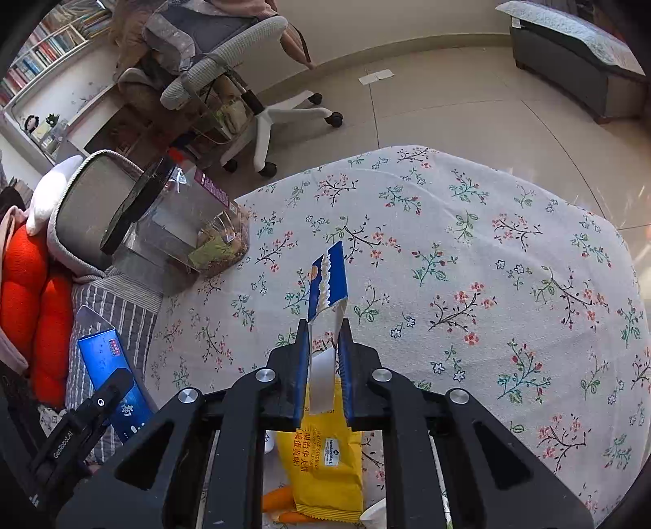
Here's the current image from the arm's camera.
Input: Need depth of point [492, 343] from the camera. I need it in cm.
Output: Approximately 15.3 cm.
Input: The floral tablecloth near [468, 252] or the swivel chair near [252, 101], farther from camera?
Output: The swivel chair, it's more distant.
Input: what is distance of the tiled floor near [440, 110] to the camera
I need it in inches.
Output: 26.6 in or so.
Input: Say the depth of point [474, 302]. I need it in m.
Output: 0.176 m or so.
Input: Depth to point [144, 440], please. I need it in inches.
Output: I'd estimate 1.6 in.
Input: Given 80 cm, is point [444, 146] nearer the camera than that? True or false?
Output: true
